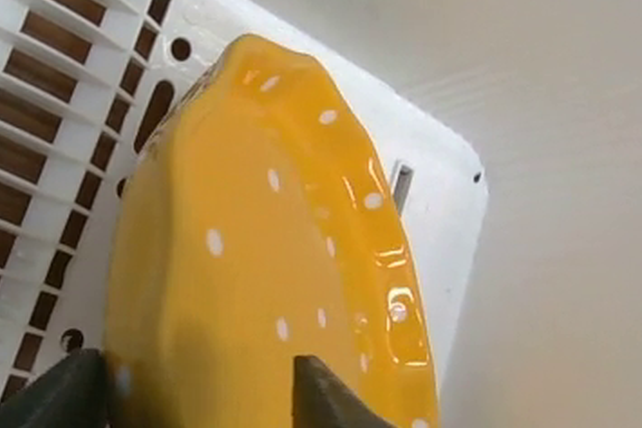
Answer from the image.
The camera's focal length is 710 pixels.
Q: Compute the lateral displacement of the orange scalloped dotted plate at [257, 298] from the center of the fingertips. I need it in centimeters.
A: 1.4 cm to the right or so.
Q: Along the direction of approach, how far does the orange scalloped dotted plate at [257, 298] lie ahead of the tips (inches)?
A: About 1.4 in.
